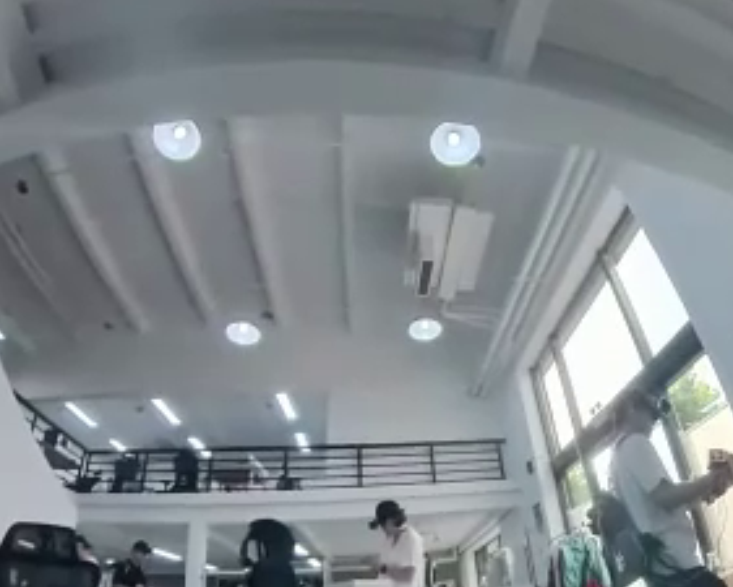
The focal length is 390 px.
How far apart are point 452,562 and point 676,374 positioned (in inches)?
226.68

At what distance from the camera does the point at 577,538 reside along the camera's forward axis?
3.663 metres

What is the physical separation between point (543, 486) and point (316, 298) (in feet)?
16.922

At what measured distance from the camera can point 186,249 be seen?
6.886 m

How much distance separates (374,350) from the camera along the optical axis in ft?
25.451

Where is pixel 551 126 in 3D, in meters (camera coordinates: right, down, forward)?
(0.698, -0.718, 1.531)

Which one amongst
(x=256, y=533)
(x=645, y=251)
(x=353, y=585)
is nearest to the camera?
(x=256, y=533)

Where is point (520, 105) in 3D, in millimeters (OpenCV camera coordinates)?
(549, -763, 1498)

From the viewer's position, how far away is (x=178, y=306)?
779.3 centimetres

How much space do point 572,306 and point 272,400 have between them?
5.551 meters

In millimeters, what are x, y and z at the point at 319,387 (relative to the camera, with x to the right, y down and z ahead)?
(-902, 1685, 7344)

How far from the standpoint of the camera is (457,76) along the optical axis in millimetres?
1456

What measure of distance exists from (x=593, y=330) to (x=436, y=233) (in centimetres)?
248.9

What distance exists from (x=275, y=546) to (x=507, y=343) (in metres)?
5.784

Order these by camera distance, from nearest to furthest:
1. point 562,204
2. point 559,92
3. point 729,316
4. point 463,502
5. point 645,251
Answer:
point 559,92, point 729,316, point 645,251, point 562,204, point 463,502

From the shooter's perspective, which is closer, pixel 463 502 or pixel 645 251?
pixel 645 251

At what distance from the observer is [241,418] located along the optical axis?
7454mm

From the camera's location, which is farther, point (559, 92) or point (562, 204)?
point (562, 204)

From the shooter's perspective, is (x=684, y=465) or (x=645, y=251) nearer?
(x=684, y=465)

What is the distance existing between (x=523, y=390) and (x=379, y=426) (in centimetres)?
264.4

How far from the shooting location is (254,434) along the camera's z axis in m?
7.445

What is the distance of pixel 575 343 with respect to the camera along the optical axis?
204.18 inches

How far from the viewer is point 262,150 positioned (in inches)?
230.74
